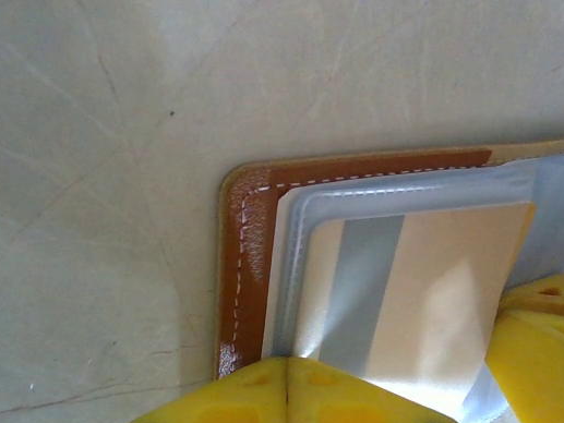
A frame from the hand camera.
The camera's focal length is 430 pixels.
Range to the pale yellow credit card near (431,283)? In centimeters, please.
9.3
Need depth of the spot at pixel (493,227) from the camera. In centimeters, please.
9.2
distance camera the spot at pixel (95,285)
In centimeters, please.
6.6
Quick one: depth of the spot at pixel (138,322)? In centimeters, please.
7.3
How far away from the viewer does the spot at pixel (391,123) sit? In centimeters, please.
8.0
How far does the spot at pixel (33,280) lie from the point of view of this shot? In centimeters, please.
6.1
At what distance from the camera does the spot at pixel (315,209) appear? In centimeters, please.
7.4
